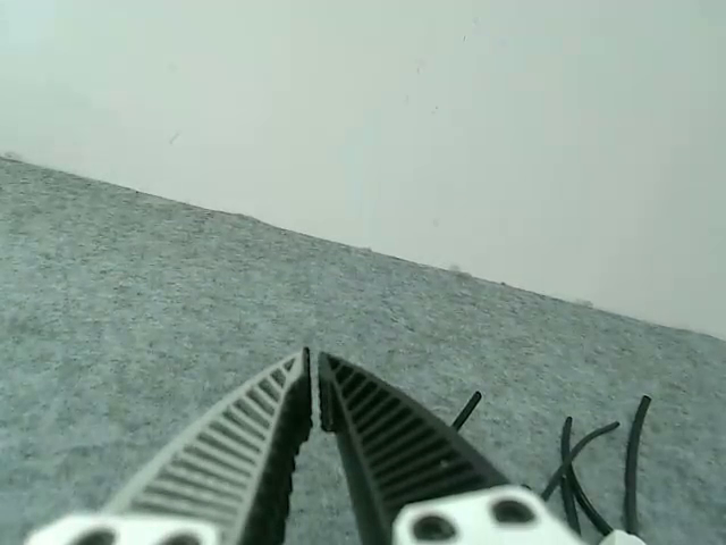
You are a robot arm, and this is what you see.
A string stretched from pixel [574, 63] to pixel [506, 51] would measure 5.2 cm.
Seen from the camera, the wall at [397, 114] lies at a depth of 40.7 cm.
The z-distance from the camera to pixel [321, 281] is 39.0 cm.
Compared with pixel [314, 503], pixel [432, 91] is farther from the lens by 17.5 cm.
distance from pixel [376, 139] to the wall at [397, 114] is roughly 2.6 cm
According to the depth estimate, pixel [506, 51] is 38.4 cm from the camera.
